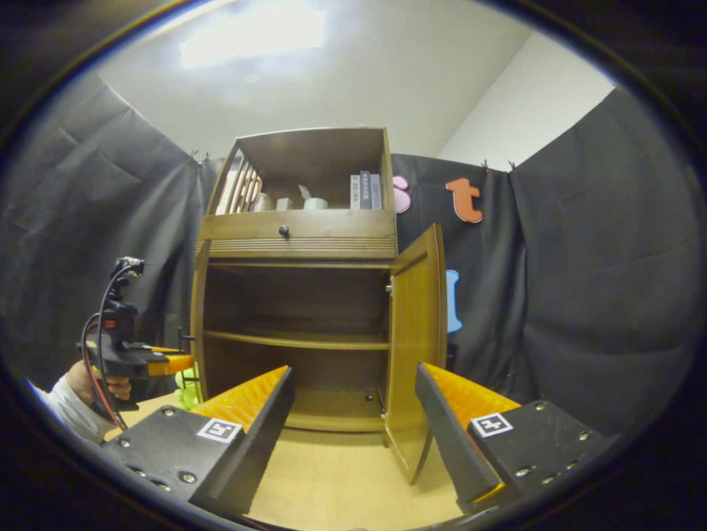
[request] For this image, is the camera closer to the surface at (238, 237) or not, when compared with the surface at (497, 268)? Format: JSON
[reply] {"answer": true}
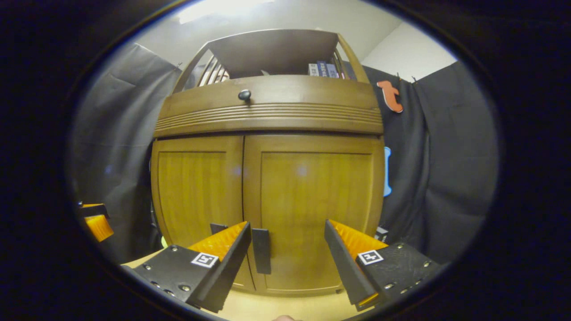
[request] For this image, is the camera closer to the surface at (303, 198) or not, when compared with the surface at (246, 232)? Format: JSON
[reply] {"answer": false}
